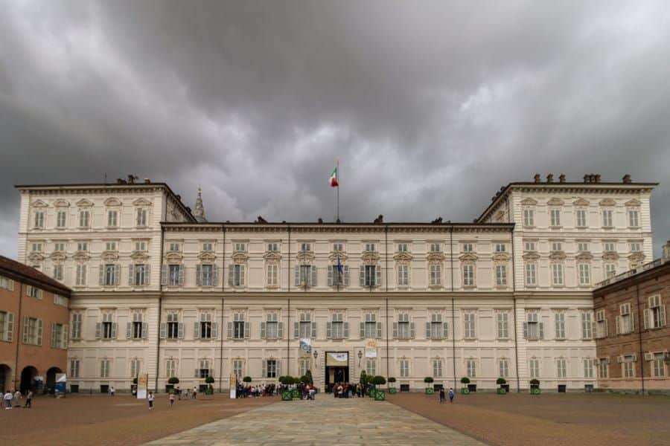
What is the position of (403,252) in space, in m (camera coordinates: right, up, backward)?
(7.13, -3.08, -71.88)

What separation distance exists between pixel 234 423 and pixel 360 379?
113 feet

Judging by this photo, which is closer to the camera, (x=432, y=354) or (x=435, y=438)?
(x=435, y=438)

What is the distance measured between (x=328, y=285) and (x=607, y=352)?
92.1 ft

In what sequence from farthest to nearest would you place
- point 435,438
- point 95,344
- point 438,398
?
1. point 95,344
2. point 438,398
3. point 435,438

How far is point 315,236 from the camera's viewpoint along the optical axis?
72.2 m

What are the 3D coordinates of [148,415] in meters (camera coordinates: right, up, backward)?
(-10.45, -10.82, -38.47)

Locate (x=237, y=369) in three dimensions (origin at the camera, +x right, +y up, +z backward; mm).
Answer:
(-9872, -14752, -69250)

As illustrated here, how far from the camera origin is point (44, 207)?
7162 centimetres

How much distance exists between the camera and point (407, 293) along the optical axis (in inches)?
2778

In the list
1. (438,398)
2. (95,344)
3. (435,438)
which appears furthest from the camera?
(95,344)

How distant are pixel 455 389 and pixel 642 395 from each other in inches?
683

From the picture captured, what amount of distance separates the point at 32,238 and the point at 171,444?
177 ft

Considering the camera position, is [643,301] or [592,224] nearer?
[643,301]

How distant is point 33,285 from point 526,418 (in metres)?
46.7

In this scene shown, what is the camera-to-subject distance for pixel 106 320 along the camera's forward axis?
229 ft

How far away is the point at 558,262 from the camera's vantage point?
70.8 m

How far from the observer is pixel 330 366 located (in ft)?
228

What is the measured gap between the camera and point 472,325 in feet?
230

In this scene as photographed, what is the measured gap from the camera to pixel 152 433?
2800 cm

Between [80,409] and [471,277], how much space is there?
135 ft

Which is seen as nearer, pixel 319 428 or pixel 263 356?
pixel 319 428

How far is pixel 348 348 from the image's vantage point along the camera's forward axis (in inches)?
2756
